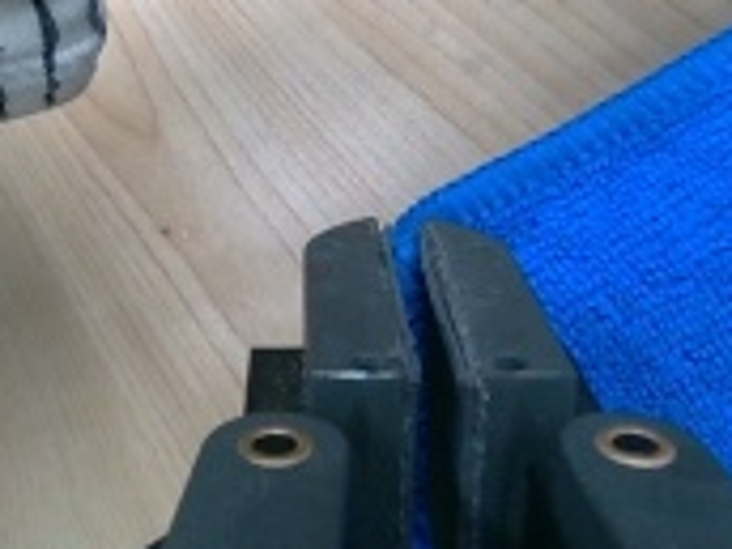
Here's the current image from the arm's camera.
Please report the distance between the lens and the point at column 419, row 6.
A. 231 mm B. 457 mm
A.
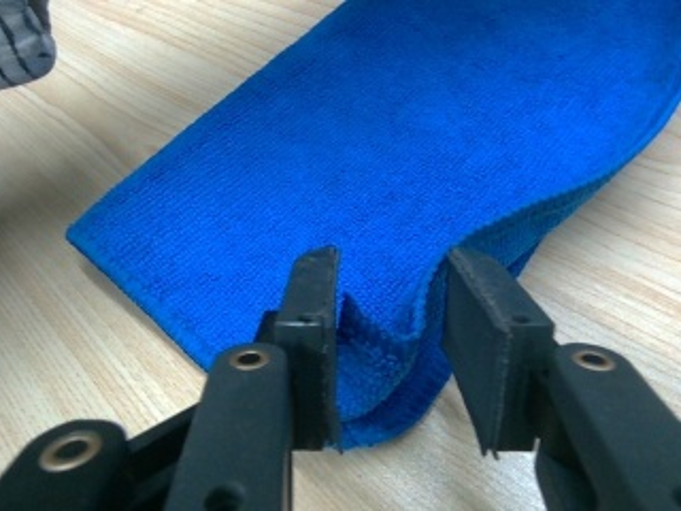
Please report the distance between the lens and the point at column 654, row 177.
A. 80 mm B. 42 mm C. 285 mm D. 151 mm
D.
